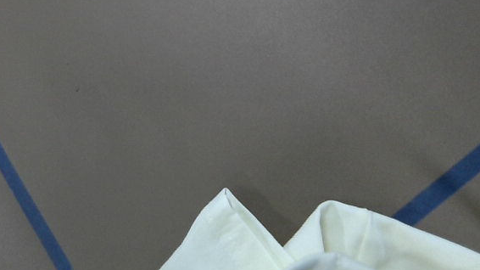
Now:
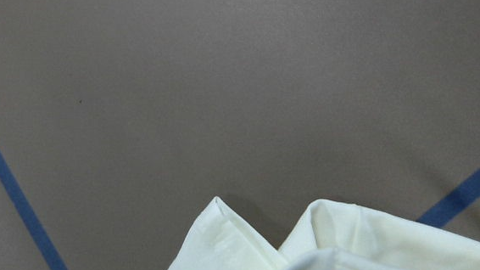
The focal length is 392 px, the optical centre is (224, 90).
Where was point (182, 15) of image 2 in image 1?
[177, 4]
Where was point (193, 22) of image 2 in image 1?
[188, 11]
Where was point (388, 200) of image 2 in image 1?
[380, 184]
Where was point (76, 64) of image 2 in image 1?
[73, 54]
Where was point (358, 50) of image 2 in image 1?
[351, 36]
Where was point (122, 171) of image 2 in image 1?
[118, 158]
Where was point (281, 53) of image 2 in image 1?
[275, 40]
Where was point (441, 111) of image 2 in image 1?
[433, 96]
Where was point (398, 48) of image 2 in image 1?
[390, 34]
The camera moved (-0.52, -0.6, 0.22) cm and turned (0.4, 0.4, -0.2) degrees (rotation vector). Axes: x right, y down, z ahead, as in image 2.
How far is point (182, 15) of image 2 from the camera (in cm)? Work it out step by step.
In image 1: (177, 4)
Lens distortion: small
Corrected for the turn = (177, 4) rotated by (-0.4, -0.4, 0.2) degrees = (175, 7)
Disparity in y = 7 − 15 = -8 px, too small to triangulate
Estimated depth ≈ 25.9 cm
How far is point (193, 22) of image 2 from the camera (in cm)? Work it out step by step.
In image 1: (188, 11)
Lens distortion: small
Corrected for the turn = (188, 11) rotated by (-0.4, -0.4, 0.2) degrees = (186, 14)
Disparity in y = 14 − 22 = -8 px, too small to triangulate
Estimated depth ≈ 25.6 cm
